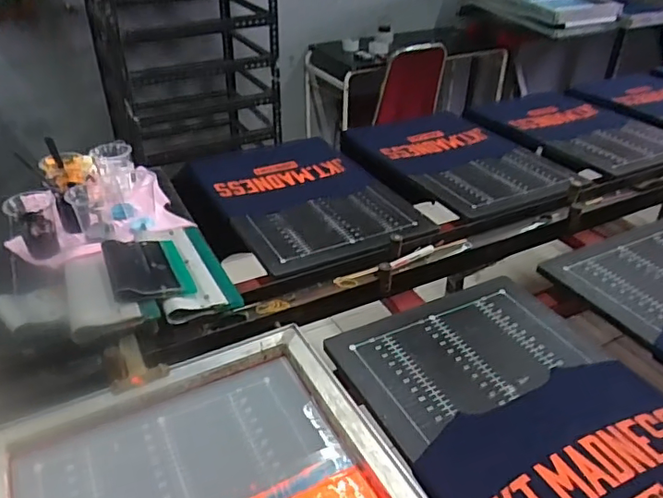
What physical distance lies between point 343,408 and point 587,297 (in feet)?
1.69

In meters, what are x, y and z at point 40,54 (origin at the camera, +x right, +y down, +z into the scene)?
(-1.089, -0.727, 2.044)

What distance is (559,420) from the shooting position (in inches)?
29.45

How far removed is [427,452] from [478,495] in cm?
8.0

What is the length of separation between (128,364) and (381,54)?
6.288 feet

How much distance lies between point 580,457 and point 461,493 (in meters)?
0.17

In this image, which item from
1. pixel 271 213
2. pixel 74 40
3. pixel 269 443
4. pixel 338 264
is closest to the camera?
pixel 269 443

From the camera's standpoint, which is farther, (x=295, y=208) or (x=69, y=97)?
(x=69, y=97)

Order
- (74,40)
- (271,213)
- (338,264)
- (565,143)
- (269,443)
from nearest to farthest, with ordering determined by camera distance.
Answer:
(269,443) → (338,264) → (271,213) → (565,143) → (74,40)

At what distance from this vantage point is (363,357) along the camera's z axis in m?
0.85

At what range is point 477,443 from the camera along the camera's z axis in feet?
2.35

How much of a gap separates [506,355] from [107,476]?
0.60m

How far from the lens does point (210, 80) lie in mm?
2417

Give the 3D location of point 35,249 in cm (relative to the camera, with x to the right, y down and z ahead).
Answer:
(-57.1, 0.0, 104.7)

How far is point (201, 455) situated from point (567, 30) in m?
2.31

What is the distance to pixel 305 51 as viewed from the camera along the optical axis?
2544mm

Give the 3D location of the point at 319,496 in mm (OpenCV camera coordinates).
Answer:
(-15, 297, 647)

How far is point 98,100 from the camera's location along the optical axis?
2244mm

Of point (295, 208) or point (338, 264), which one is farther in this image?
point (295, 208)

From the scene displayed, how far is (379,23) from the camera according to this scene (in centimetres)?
266.6

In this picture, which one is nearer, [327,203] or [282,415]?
[282,415]

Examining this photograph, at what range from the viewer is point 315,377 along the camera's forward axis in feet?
2.55

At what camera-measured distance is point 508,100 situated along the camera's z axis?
2.66 metres
